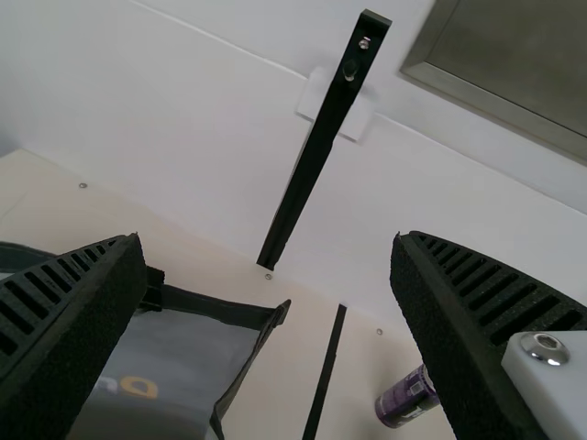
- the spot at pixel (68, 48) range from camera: 58.6 centimeters
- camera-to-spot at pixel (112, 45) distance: 56.1 centimeters
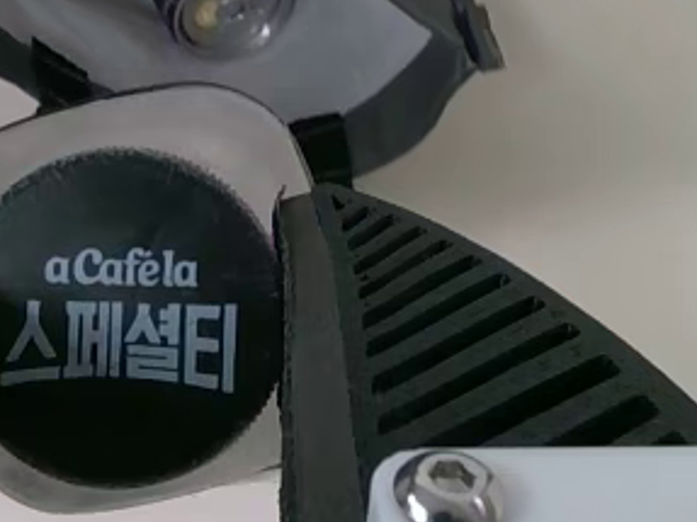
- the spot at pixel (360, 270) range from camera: 10.3 centimeters
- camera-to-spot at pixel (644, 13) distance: 47.9 centimeters
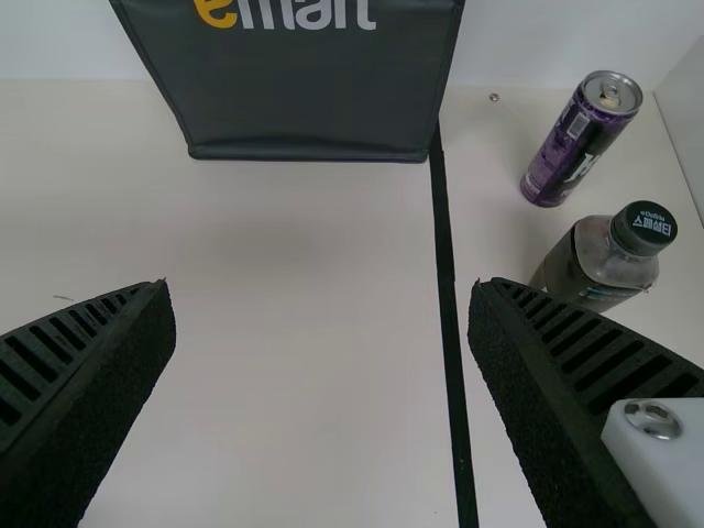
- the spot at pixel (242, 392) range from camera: 41.6 centimeters
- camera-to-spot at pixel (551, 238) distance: 49.6 centimeters
